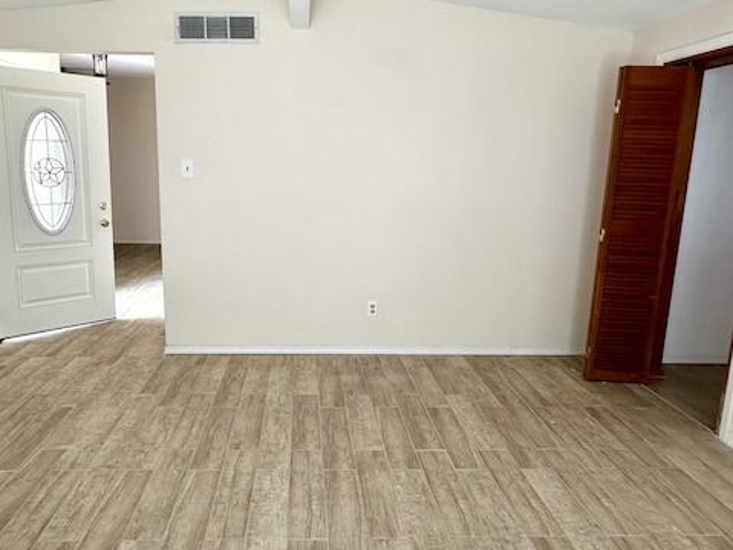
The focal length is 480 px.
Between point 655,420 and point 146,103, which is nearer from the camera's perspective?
point 655,420

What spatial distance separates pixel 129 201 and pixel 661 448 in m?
7.64

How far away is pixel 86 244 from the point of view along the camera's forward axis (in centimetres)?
388

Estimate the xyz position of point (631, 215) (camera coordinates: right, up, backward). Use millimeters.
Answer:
(1700, 397, -3273)

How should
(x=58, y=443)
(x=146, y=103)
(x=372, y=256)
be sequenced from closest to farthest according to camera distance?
(x=58, y=443) < (x=372, y=256) < (x=146, y=103)

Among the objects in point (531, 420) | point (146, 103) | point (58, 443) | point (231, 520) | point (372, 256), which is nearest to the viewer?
point (231, 520)

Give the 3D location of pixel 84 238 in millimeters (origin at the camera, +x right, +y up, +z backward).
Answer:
(-2430, 315, -3865)

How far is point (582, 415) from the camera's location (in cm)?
302

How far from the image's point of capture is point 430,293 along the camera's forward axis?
3695mm

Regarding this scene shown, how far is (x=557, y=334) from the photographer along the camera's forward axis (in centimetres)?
388

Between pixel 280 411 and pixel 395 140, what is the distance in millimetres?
1995

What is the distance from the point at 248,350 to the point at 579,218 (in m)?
2.67

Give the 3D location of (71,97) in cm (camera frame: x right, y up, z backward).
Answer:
(-243, 146, -361)

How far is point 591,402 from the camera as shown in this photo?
3.21m

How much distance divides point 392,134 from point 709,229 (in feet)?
7.77

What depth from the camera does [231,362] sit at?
348 cm

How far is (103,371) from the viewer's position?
3191 millimetres

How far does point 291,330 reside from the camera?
3643 millimetres

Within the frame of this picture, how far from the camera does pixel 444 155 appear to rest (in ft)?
11.4

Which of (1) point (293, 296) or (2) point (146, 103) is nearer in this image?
(1) point (293, 296)

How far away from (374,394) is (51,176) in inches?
120

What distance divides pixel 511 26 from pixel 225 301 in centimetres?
283

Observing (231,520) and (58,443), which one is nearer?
(231,520)
